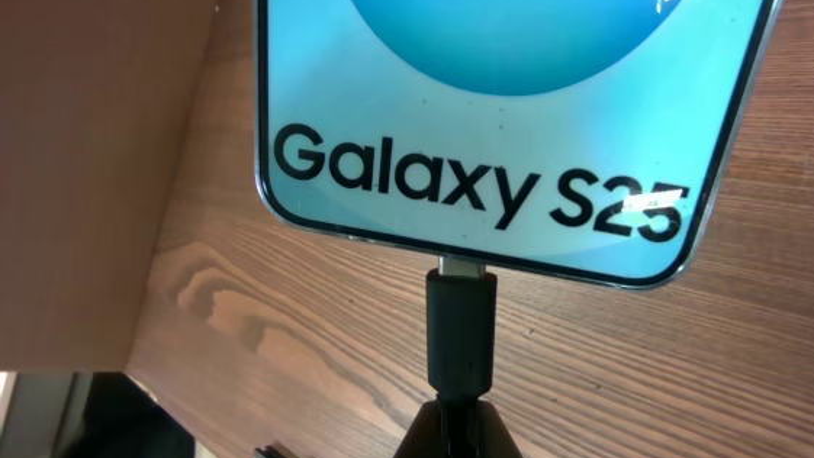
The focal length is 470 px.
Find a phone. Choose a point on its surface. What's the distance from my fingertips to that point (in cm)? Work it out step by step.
Where the fingertips would meet: pixel (458, 423), depth: about 9.5 cm
Phone: pixel (498, 126), depth: about 6.6 cm
Forward = object depth - fingertip depth = 6.6 - 9.5 = -2.9 cm
Right of the fingertips: about 0.6 cm
Down from the fingertips: about -5.2 cm
Distance = sqrt(forward^2 + right^2 + down^2) = sqrt((-2.9)^2 + 0.6^2 + (-5.2)^2) = 6.0 cm
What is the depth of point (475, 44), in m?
0.06
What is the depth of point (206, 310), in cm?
63.5
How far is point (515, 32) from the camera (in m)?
0.06
